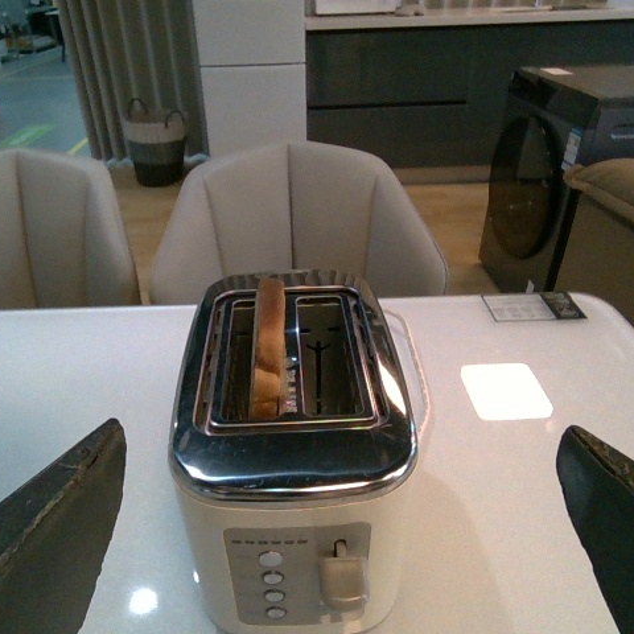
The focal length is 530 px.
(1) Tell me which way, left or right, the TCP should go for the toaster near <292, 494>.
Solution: left
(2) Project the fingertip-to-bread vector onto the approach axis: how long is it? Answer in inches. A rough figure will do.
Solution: 9
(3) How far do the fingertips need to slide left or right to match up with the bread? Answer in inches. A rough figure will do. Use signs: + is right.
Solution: -1
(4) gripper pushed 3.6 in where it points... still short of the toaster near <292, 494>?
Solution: Yes.
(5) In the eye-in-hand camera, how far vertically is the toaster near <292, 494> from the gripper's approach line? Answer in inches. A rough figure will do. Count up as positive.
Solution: -6
